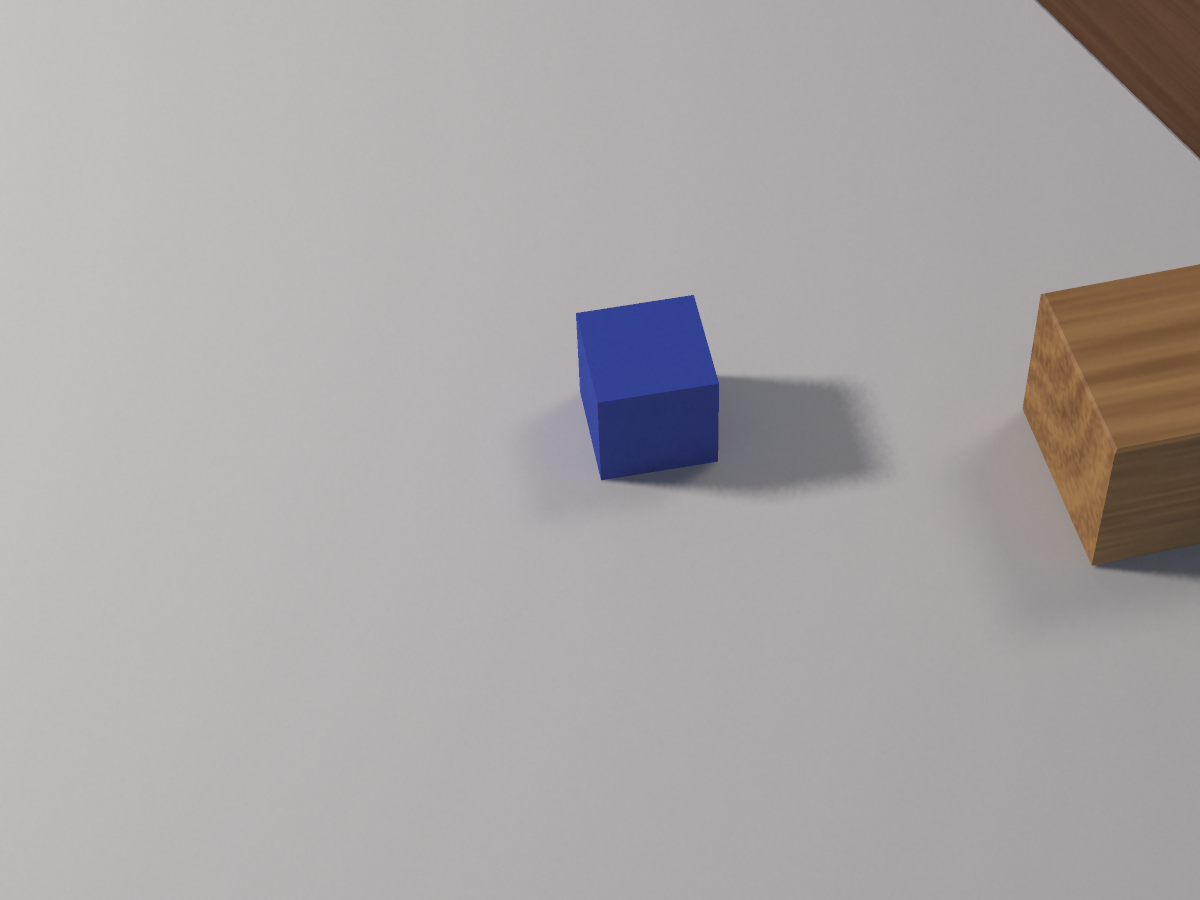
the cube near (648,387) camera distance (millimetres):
405
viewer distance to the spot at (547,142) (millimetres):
472
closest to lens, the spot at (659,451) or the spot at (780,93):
spot at (659,451)
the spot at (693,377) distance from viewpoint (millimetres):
406
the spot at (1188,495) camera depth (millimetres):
395
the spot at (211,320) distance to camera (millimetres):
445
